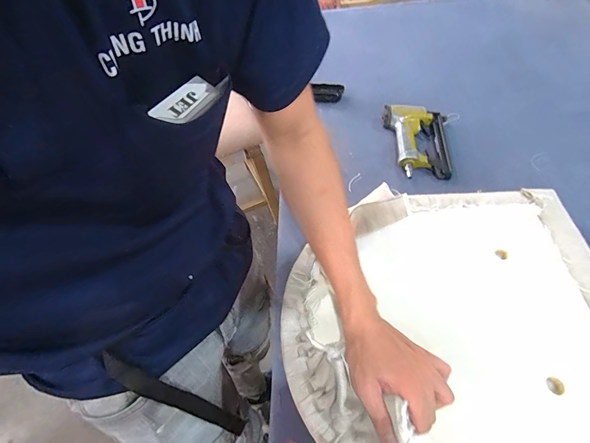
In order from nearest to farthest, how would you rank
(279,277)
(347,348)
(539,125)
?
(347,348) < (279,277) < (539,125)

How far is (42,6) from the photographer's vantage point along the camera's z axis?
5.86 inches

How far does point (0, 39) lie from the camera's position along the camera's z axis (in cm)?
14.1

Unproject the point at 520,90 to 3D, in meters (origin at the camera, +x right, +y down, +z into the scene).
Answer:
(0.556, -0.322, 0.740)

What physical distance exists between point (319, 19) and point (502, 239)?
394mm

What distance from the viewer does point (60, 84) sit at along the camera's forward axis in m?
0.17

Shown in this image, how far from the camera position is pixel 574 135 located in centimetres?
64.9

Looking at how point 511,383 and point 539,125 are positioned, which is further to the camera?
point 539,125

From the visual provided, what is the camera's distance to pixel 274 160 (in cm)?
37.9

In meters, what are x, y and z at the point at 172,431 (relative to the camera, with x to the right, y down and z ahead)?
(-0.160, 0.276, 0.440)

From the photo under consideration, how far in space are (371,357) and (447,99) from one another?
0.66 m

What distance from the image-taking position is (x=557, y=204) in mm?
477

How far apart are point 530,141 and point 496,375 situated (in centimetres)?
52.2

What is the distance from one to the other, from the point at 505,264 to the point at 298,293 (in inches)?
11.81

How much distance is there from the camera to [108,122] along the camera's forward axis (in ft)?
0.64

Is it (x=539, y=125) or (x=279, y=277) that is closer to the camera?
(x=279, y=277)

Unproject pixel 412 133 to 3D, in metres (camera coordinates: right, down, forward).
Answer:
(0.251, -0.186, 0.655)

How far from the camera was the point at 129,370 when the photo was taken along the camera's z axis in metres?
0.37

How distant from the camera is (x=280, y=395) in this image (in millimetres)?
438

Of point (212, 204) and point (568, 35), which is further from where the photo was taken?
point (568, 35)

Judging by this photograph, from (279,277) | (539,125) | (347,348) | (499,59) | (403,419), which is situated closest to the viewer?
(403,419)

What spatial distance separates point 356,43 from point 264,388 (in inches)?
43.58

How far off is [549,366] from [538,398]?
0.04 m
